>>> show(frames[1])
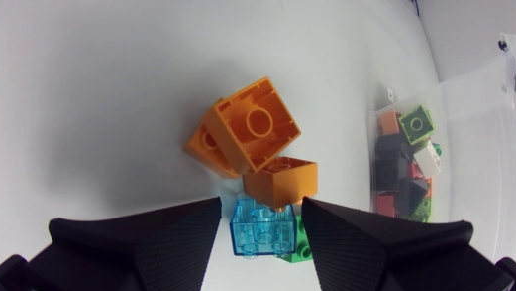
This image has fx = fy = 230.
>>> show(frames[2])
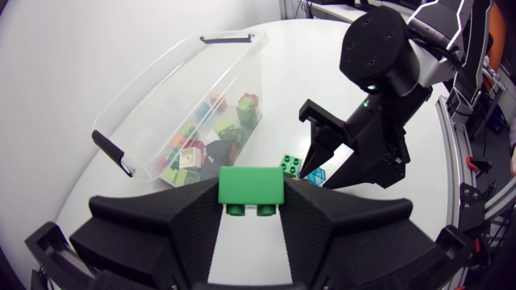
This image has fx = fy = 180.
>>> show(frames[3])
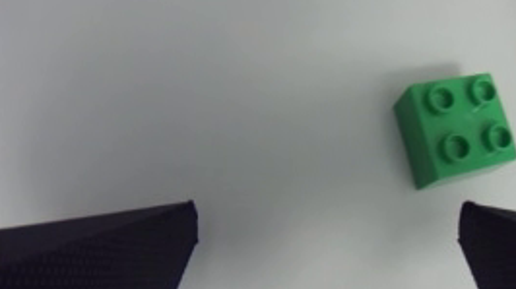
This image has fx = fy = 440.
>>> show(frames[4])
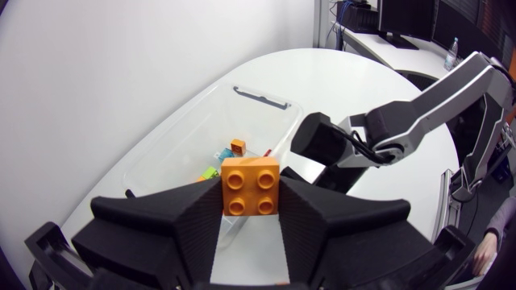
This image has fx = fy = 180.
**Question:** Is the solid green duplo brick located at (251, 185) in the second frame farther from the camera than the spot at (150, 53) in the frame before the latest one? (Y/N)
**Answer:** N

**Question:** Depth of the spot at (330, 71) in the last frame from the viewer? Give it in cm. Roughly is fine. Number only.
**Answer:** 67

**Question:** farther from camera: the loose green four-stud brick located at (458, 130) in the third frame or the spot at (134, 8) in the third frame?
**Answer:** spot at (134, 8) in the third frame

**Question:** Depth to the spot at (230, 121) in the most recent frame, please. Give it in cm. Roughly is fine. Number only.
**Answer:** 42

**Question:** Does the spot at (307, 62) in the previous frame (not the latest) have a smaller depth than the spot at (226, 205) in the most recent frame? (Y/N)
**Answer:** N

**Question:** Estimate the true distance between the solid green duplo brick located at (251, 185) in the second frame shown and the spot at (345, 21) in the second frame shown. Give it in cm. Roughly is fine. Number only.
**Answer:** 117

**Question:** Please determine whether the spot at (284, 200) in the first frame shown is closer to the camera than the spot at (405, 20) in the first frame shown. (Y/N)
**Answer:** Y

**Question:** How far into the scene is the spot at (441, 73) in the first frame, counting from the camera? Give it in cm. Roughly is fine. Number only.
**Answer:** 48

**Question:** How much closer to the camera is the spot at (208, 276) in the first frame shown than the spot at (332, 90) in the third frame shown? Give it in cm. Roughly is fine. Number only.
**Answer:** 3

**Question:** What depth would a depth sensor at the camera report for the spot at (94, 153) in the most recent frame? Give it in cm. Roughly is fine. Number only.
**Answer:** 41

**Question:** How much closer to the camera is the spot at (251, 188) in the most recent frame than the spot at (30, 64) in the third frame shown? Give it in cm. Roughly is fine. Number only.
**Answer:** 6

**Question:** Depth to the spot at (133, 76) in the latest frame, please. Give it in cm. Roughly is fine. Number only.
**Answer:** 44

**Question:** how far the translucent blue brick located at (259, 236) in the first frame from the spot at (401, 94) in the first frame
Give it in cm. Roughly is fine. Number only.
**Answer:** 30

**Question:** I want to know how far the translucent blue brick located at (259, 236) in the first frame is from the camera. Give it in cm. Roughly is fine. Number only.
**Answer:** 11

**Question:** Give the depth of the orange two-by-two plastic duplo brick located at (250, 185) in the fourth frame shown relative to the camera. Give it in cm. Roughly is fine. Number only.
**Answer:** 9

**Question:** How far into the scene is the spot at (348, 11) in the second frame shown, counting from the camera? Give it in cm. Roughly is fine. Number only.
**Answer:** 88

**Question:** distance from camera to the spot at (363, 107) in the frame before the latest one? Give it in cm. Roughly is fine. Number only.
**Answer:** 15

